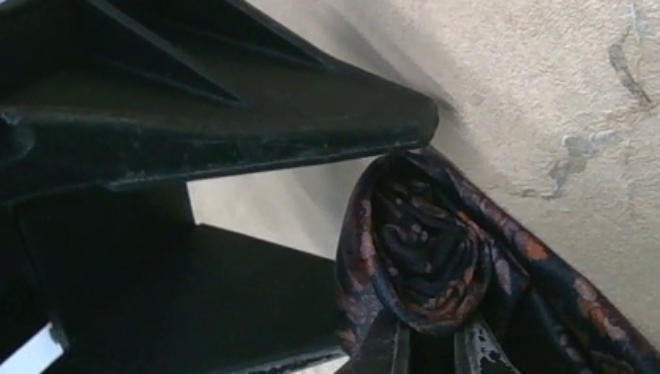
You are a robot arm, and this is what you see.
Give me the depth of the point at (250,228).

31.8 cm

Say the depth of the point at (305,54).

15.3 cm

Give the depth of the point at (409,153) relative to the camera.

15.6 cm

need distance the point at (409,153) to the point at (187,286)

7.8 cm

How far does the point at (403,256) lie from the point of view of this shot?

14.2 cm

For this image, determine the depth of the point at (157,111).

14.2 cm

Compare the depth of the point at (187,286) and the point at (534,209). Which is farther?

the point at (187,286)

